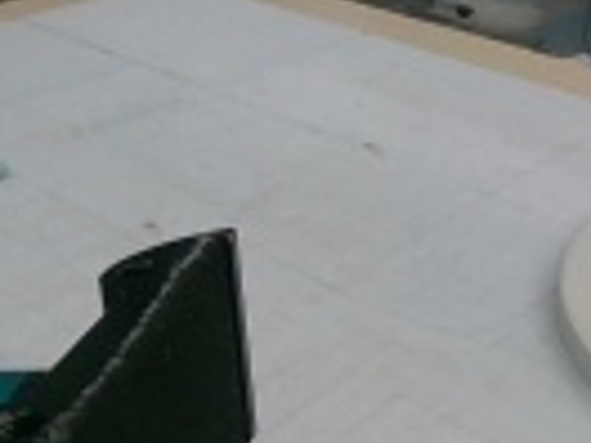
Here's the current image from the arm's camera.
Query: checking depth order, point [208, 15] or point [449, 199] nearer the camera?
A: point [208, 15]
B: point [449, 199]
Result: B
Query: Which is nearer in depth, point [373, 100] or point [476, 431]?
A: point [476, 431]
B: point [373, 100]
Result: A
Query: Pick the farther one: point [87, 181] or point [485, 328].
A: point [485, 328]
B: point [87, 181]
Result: B
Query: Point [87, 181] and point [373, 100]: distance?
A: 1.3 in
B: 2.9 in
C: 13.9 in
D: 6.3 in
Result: D
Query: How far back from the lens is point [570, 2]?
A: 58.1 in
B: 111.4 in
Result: B
